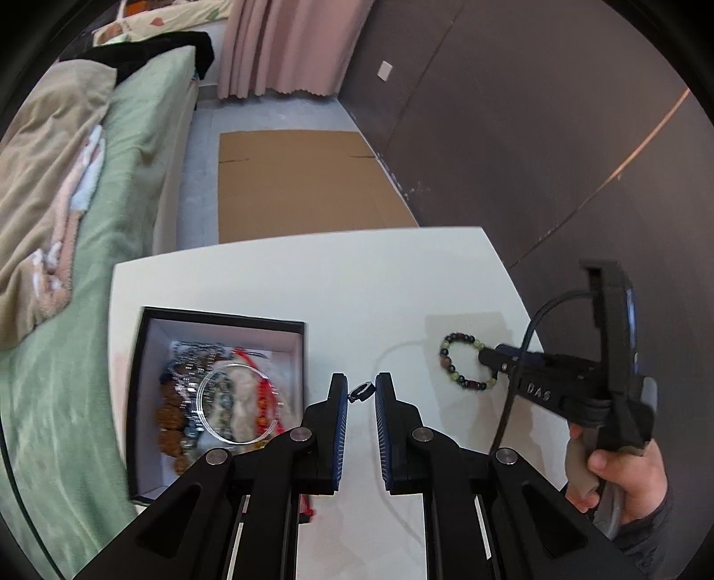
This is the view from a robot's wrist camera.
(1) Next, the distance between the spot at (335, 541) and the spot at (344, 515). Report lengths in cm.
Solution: 2.4 centimeters.
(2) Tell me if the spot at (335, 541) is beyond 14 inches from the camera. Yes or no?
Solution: No.
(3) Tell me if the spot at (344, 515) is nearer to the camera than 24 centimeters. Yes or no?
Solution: Yes.
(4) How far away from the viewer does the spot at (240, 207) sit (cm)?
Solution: 78.5 centimeters.
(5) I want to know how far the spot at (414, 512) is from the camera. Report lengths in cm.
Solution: 17.6 centimeters.
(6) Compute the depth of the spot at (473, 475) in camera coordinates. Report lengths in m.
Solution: 0.065 meters.
